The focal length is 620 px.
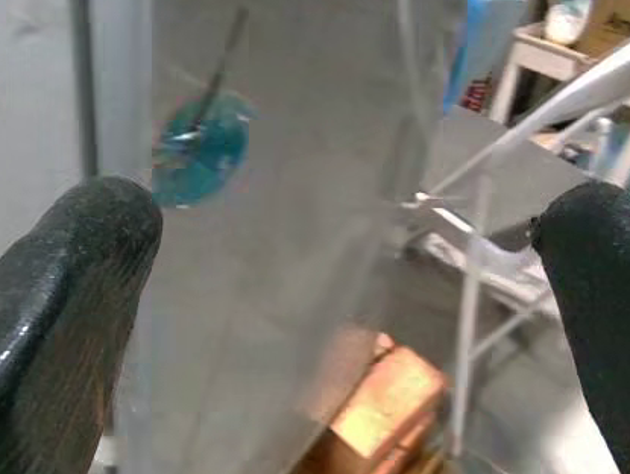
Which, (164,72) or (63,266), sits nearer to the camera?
(63,266)

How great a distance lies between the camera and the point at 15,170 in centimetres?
35.6

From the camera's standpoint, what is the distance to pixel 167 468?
0.490 meters

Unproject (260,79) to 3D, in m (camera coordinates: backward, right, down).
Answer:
(-0.345, -0.032, -0.091)

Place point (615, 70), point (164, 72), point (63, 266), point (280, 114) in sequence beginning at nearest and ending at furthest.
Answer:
point (63, 266), point (164, 72), point (280, 114), point (615, 70)

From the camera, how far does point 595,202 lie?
0.089 metres

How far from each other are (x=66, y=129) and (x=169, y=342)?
0.520 ft

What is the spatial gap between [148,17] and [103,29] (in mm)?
21

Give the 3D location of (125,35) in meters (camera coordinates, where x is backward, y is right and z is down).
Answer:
(-0.253, -0.082, -0.087)

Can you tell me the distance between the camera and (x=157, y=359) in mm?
396

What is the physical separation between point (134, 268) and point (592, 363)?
68 millimetres

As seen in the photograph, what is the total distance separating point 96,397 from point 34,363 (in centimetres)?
1.9

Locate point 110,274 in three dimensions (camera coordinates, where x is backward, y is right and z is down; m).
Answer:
(-0.080, -0.027, 0.005)

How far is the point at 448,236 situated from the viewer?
944 mm

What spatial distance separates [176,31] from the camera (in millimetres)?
268

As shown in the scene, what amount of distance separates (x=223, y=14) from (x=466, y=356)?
81.2 cm

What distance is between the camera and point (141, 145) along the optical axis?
0.939 ft

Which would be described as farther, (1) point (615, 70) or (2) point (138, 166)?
(1) point (615, 70)

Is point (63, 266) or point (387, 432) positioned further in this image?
point (387, 432)

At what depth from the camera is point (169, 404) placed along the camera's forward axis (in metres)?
0.442

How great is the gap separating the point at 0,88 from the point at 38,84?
0.040 meters

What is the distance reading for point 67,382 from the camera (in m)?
0.069

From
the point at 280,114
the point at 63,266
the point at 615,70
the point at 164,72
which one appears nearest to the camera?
the point at 63,266
